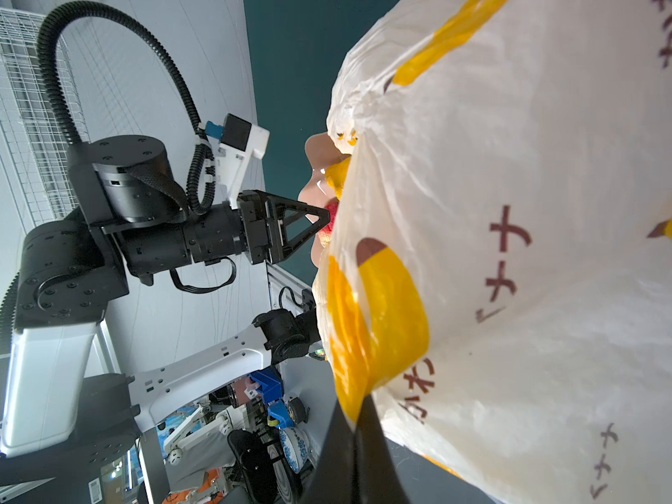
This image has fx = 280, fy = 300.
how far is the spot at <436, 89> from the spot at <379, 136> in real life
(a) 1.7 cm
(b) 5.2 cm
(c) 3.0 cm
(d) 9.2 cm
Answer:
(a)
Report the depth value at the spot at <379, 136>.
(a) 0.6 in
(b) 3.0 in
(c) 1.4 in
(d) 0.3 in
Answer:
(b)
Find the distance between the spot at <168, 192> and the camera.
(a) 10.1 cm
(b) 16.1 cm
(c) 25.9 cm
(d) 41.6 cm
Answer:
(c)
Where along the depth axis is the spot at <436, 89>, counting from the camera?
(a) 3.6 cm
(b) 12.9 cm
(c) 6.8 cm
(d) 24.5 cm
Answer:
(c)
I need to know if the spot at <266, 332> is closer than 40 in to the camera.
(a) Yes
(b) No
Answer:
(a)
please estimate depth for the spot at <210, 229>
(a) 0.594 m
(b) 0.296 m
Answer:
(b)
